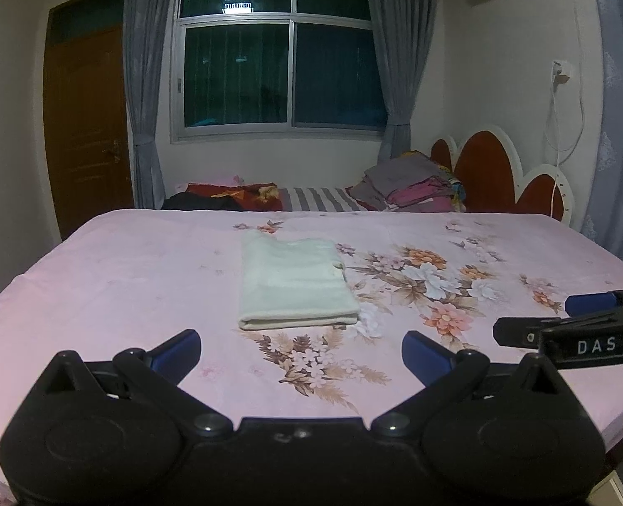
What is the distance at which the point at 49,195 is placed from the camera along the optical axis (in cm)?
191.0

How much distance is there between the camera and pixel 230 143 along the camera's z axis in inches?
83.91

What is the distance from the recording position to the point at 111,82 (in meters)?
1.676

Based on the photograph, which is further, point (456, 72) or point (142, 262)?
point (456, 72)

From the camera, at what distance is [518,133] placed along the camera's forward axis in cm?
138.8

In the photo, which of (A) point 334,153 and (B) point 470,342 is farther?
(A) point 334,153

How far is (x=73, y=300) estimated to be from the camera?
0.430 m

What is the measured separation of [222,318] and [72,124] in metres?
2.435

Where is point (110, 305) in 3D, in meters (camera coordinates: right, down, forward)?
(-0.339, 0.088, 0.436)

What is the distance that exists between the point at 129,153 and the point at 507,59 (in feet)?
8.757

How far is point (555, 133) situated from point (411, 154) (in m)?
1.121

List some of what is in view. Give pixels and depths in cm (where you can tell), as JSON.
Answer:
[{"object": "pale folded cloth", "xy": [291, 287]}, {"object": "pink flowered sheet", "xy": [123, 277], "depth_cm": 51.7}]

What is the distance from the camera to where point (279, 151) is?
2215 millimetres

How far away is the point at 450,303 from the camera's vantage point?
470 millimetres

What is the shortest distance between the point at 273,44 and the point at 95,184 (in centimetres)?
174.8

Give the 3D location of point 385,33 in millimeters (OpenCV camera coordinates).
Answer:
(561, -1627, 1820)

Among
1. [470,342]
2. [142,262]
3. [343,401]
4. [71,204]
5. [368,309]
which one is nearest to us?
[343,401]

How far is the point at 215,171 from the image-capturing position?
7.167 feet
